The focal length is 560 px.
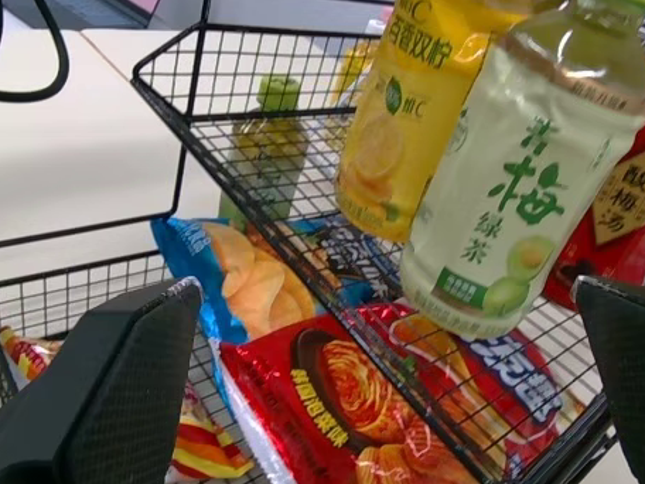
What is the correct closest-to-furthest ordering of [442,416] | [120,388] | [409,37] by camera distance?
1. [120,388]
2. [442,416]
3. [409,37]

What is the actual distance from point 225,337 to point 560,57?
9.04 inches

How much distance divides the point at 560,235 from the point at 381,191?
9.6 centimetres

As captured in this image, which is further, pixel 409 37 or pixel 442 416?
pixel 409 37

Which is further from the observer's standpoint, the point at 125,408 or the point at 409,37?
the point at 409,37

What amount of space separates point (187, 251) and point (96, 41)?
0.513 metres

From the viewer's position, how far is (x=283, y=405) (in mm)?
273

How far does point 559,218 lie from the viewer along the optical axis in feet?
0.697

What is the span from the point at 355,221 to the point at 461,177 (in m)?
0.101

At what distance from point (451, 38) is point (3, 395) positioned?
0.313 meters

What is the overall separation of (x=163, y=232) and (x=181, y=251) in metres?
0.021

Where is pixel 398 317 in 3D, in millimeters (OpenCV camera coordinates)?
(44, 44, 318)

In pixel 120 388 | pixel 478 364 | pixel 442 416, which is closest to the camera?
pixel 120 388

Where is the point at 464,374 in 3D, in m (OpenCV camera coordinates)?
(0.084, 0.079, 0.324)

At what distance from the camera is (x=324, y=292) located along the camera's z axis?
203 millimetres

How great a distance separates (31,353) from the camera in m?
0.288

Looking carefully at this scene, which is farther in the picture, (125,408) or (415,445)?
(415,445)

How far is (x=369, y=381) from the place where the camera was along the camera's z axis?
29.3 centimetres

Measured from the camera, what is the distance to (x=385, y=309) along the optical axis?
321mm

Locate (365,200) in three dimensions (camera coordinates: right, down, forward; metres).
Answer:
(0.023, -0.022, 0.298)

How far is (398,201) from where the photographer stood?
28.4cm

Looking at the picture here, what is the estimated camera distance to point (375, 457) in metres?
0.259

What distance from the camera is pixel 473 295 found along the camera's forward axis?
249 millimetres
